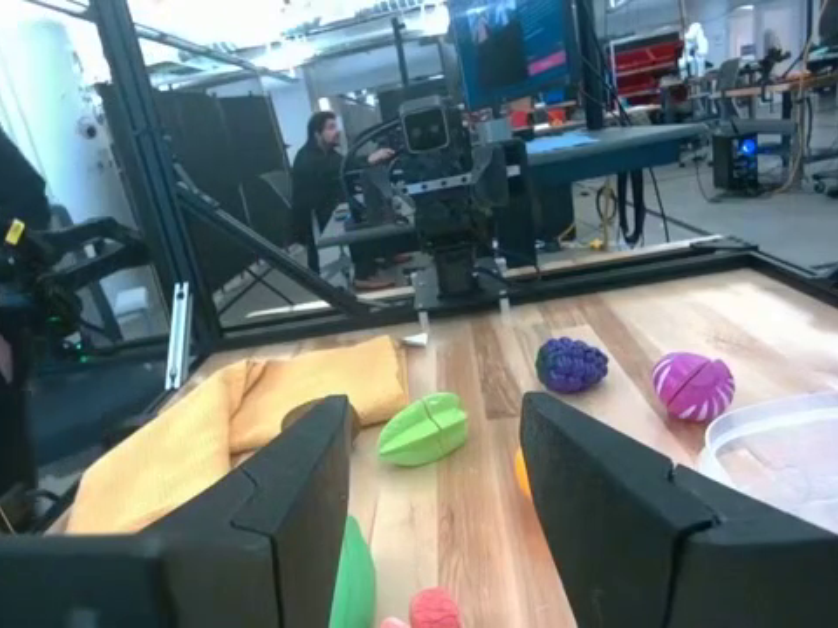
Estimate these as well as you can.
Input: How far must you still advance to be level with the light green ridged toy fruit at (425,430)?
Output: It's 11.0 in.
